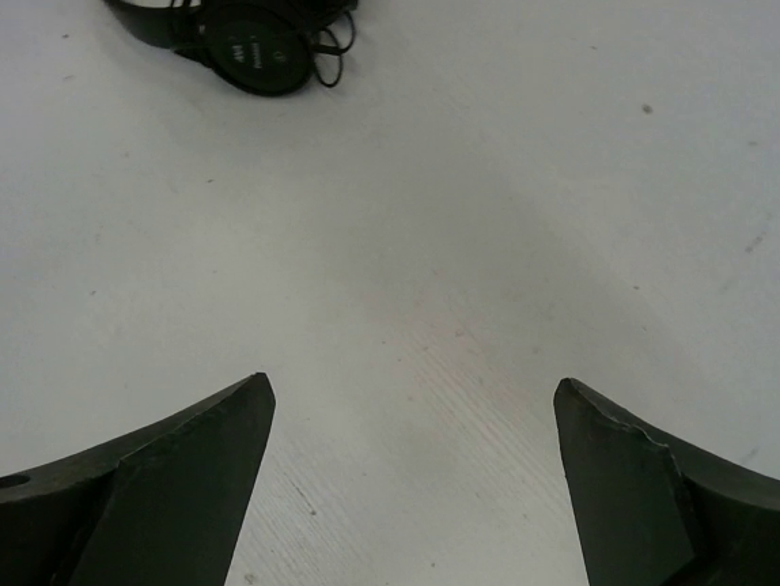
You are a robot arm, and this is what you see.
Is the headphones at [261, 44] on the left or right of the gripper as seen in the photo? Left, that's it.
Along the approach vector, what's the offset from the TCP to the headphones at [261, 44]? The headphones at [261, 44]: 249 mm.
